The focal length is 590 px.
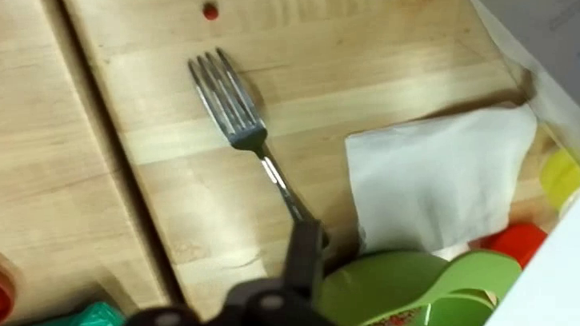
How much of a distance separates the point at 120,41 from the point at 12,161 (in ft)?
0.328

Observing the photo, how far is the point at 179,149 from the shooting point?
0.385 meters

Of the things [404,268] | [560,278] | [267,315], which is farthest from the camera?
[404,268]

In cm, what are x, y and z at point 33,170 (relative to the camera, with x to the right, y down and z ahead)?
(-14.8, 0.5, 37.1)

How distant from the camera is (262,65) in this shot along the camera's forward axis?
1.165 feet

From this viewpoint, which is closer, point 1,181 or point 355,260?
point 1,181

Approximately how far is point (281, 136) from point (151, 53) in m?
0.099

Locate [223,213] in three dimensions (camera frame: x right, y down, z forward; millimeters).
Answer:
(-46, 37, 432)

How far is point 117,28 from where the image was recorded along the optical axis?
324 millimetres

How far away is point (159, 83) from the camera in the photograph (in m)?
0.350

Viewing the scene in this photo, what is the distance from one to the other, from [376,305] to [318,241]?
29.0 centimetres

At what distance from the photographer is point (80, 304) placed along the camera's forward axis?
463 millimetres

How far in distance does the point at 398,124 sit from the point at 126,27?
0.611 feet

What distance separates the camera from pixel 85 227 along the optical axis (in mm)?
410

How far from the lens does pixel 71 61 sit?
1.088 ft

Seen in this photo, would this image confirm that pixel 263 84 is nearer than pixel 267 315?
No

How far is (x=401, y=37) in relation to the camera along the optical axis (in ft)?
1.180

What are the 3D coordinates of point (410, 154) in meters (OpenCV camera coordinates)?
(0.089, -0.006, 0.428)

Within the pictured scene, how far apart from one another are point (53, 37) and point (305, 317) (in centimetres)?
25.9

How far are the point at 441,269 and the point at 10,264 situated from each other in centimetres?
29.7

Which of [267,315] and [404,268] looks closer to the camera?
[267,315]

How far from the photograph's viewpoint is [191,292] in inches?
19.11

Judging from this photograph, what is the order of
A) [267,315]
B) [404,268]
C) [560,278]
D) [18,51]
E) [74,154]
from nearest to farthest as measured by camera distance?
[267,315] → [560,278] → [18,51] → [74,154] → [404,268]
